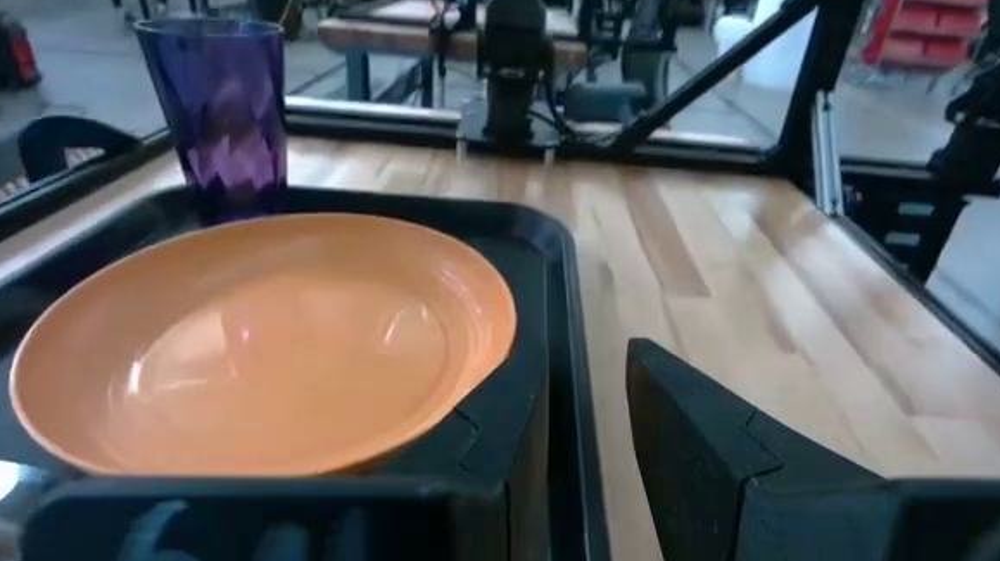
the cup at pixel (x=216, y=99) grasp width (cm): 8
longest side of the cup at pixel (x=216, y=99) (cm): 13
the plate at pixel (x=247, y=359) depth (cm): 32
